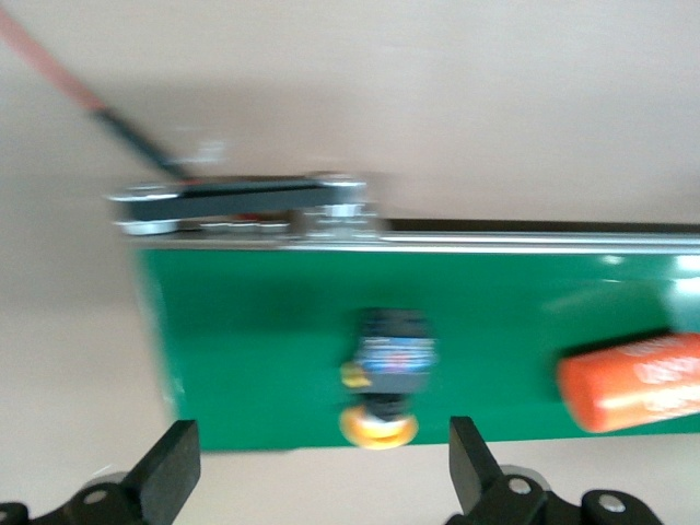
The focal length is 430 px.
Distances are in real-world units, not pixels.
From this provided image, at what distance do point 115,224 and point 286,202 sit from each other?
0.428 ft

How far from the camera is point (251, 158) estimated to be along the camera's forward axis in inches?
10.42

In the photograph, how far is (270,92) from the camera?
9.77 inches

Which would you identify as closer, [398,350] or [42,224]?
[398,350]

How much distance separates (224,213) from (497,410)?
214 mm

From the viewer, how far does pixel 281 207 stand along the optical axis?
0.229 metres

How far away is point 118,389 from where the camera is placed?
13.43 inches

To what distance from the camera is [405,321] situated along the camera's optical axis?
0.774 ft

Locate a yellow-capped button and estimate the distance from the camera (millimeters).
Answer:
(386, 377), 232 millimeters

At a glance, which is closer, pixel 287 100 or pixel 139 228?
pixel 139 228

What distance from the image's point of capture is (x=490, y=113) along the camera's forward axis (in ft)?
0.864

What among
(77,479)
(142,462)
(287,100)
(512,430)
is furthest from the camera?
(77,479)

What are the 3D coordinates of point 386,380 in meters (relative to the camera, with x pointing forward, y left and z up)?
(0.232, -0.018, -0.062)

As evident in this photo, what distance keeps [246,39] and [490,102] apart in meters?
0.149

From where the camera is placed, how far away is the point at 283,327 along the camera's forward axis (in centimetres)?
24.3

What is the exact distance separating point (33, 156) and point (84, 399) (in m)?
0.198

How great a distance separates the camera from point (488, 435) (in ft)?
0.959

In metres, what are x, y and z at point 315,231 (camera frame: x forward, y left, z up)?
(0.232, 0.021, 0.020)
